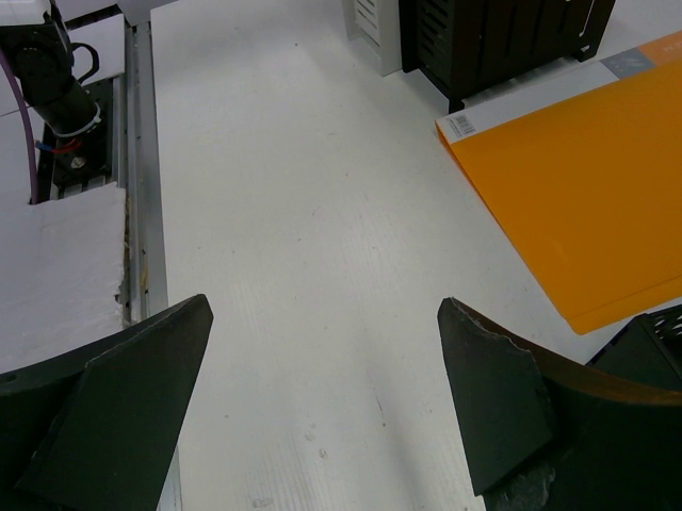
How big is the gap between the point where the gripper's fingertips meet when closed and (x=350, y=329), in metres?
0.20

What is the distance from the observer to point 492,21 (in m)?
0.38

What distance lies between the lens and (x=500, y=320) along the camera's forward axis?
0.33m

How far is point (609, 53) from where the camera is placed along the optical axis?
18.36 inches

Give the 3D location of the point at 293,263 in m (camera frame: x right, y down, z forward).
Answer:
(-0.044, 0.002, 0.387)

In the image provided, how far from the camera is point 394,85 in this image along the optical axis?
1.636 feet

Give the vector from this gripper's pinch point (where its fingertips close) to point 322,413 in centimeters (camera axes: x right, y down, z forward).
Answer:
(-0.8, 9.7, 16.2)

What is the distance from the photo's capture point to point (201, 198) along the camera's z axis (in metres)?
0.45

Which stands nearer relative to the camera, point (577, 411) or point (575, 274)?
point (577, 411)

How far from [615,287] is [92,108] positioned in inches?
24.14

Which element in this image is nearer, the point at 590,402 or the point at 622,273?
the point at 590,402

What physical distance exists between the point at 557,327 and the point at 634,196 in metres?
0.15

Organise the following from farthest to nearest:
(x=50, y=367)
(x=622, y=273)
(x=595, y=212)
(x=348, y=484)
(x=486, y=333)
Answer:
1. (x=595, y=212)
2. (x=622, y=273)
3. (x=348, y=484)
4. (x=486, y=333)
5. (x=50, y=367)

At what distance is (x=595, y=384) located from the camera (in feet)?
0.24

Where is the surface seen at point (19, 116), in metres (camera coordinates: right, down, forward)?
(-0.475, -0.214, 0.609)

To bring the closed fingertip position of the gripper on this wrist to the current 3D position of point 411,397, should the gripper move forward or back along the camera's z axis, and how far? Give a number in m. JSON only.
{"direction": "forward", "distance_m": 0.158}

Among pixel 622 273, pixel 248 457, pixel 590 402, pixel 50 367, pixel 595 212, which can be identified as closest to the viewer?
pixel 590 402

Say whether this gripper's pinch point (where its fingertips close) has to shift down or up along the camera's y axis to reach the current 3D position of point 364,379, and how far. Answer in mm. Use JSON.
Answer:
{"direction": "down", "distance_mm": 74}

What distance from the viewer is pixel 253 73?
1.841ft

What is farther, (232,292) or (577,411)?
(232,292)

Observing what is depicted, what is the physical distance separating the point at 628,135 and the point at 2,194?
71.2 centimetres

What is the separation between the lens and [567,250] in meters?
0.35

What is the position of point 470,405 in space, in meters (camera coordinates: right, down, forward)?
(0.036, 0.040, 0.117)

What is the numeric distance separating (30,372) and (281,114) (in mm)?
468

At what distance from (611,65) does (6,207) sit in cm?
71.0

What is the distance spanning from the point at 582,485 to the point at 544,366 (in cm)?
2.4

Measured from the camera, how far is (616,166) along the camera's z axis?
0.38 metres
